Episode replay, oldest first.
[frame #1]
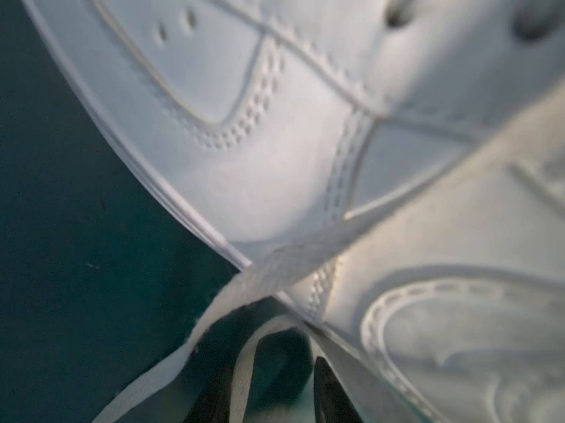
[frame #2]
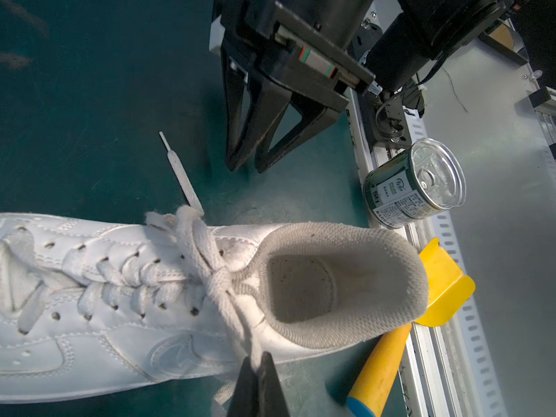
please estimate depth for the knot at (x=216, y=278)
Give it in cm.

9.4

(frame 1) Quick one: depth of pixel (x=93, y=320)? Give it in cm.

8.2

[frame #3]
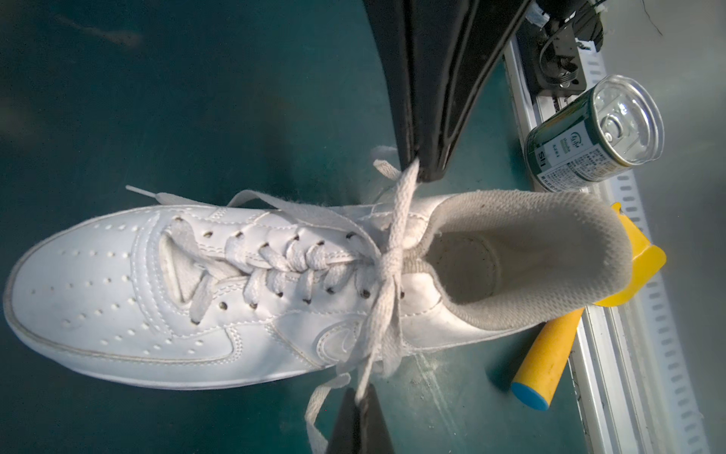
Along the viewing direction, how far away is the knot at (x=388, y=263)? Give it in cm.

8.8

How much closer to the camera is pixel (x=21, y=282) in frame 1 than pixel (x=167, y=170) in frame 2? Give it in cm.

11.8

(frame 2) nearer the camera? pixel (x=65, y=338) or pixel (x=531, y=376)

pixel (x=65, y=338)

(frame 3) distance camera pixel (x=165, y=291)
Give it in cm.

10.7

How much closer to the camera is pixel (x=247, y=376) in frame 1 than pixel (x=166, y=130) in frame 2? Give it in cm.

12.0

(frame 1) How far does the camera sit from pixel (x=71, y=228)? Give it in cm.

8.2

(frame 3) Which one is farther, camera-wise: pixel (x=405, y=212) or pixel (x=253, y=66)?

pixel (x=253, y=66)

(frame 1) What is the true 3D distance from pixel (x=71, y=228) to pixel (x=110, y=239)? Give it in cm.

1.4

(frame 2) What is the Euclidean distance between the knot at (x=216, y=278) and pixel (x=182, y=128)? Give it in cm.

16.7

